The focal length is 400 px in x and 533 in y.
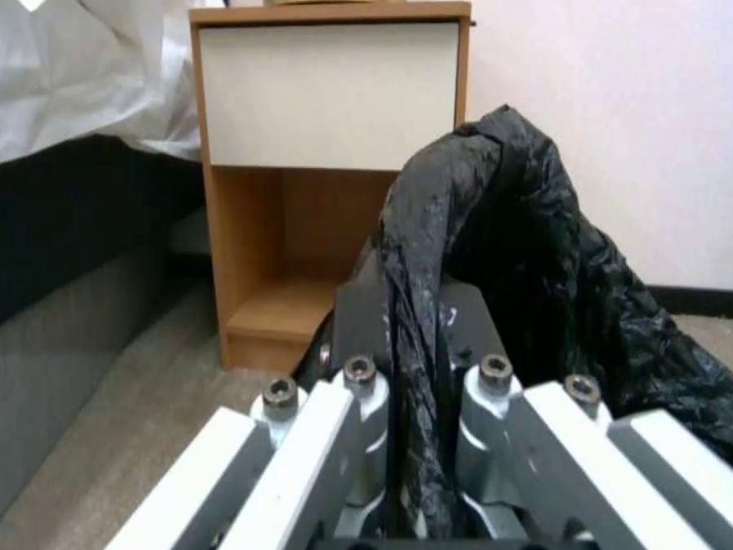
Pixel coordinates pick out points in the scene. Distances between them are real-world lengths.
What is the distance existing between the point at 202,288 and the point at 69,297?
0.406 m

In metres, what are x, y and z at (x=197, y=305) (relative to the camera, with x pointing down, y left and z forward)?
(0.052, 0.383, 0.891)

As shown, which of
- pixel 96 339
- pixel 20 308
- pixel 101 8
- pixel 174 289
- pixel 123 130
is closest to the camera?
pixel 101 8

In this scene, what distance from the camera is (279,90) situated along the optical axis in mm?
559

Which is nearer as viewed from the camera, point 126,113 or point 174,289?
point 126,113

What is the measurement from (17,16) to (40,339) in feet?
1.007

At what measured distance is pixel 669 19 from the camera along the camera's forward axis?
28.58 inches

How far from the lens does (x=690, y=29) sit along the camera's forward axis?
72.5 centimetres

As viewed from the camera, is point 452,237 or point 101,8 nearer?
point 452,237

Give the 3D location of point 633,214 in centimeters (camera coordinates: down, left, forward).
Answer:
(-9.5, -55.3, 82.4)

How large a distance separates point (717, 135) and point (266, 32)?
0.841m

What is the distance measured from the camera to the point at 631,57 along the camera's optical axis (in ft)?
2.470

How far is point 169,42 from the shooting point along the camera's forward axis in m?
0.639

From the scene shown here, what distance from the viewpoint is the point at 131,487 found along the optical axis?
1.614ft

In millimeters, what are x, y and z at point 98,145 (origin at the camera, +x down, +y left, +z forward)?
(-123, 341, 499)

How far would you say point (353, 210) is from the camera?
894 millimetres

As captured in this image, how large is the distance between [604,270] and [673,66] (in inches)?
30.07

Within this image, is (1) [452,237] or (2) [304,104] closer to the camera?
(1) [452,237]

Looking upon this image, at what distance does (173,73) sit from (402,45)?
357 mm

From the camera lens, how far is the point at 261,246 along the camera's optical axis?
803mm

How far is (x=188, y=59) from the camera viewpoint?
631 mm

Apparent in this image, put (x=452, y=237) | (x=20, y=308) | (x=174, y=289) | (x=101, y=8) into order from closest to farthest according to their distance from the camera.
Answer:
1. (x=452, y=237)
2. (x=101, y=8)
3. (x=20, y=308)
4. (x=174, y=289)

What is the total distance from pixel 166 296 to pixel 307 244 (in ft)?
1.124
